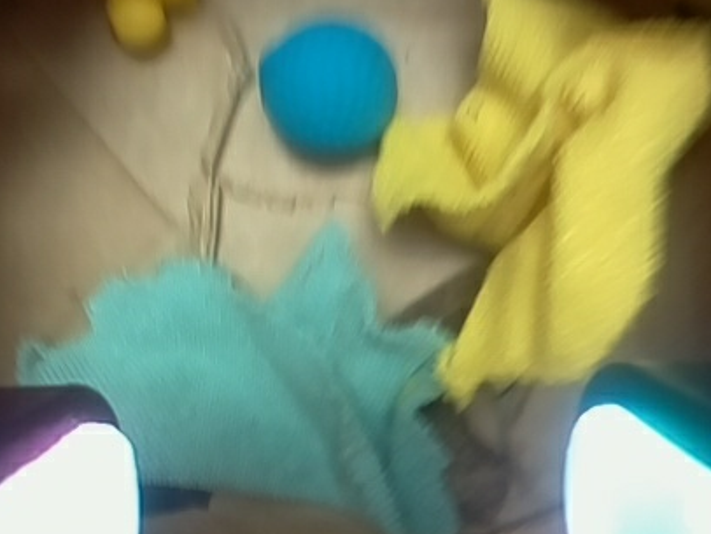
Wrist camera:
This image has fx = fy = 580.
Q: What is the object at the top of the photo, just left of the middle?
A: A blue ball
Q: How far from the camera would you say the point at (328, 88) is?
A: 14.9 cm
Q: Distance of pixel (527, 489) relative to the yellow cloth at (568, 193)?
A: 9.9 cm
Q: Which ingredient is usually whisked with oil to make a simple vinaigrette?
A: Vinegar
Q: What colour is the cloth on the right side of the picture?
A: The cloth on the right is yellow.
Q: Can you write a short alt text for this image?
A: Two cloths and a ball between gripper fingers
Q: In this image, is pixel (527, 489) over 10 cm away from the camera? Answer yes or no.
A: yes
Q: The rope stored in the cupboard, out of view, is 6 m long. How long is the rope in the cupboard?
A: 6 m
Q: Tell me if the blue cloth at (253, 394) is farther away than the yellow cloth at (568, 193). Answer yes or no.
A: yes
